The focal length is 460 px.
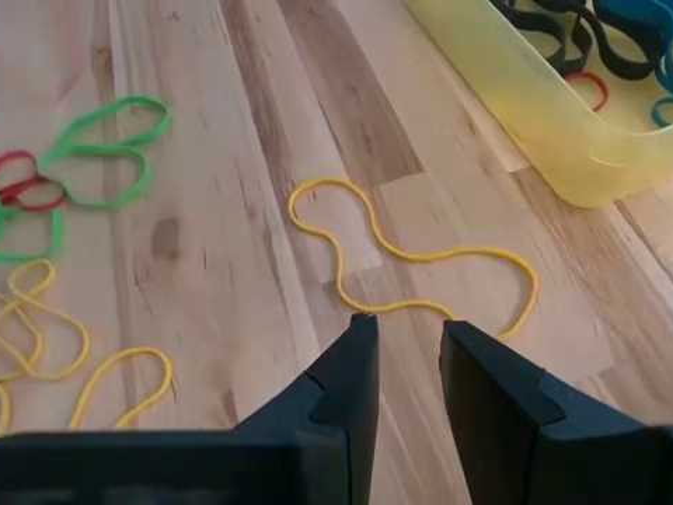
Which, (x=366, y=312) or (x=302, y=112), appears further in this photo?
(x=302, y=112)

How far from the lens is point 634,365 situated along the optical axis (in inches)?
7.70

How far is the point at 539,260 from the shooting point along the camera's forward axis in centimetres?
22.7

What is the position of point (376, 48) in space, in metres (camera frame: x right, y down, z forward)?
(0.029, -0.145, 0.323)

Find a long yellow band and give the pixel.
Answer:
[414, 258]

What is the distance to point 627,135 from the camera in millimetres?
179

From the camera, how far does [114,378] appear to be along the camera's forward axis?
22.4 cm

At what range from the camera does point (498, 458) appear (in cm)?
6.8

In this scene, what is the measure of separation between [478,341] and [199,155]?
244 mm

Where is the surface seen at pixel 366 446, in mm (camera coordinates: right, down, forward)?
(5, 33, 77)

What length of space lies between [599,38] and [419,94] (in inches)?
4.86

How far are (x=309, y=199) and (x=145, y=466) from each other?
0.760 ft

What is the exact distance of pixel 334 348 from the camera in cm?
8.6

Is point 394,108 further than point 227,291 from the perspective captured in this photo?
Yes

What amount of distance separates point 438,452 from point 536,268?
10.3cm

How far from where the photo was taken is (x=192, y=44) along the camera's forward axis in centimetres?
34.7

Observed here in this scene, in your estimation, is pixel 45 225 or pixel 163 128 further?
pixel 163 128

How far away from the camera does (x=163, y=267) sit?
0.252 metres
